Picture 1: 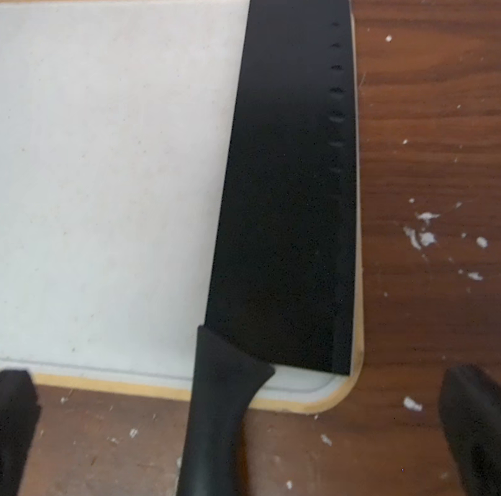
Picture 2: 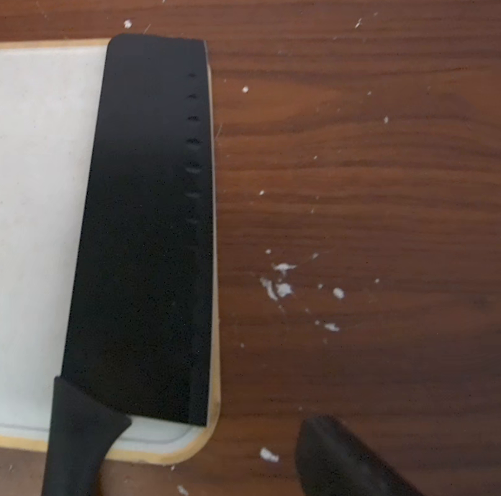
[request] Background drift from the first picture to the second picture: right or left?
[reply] left
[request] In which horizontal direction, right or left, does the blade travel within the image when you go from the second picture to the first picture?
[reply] right
